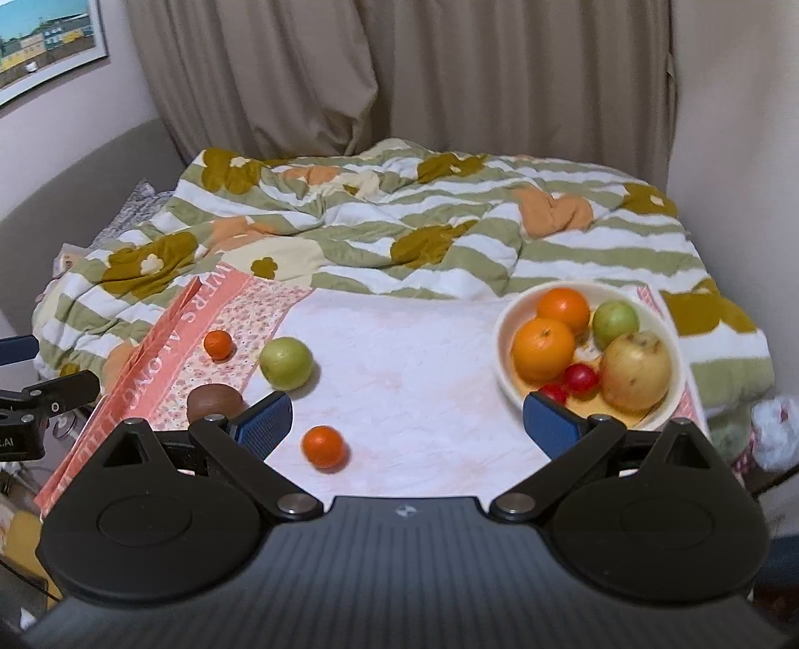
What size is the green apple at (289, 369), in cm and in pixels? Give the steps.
Real size ≈ 5.6 cm
Endpoints: (274, 338), (299, 388)
Apparent size = √((299 - 274)² + (388 - 338)²) = 56 px
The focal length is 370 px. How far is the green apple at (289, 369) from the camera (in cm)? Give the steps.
Depth = focal length · real size / apparent size = 370 · 5.6 / 56 = 37.0 cm
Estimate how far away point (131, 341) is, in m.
0.746
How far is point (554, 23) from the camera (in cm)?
93.1
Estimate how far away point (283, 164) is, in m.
1.342
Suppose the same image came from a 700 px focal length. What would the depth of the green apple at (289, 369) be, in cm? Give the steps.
Depth = focal length · real size / apparent size = 700 · 5.6 / 56 = 70.0 cm
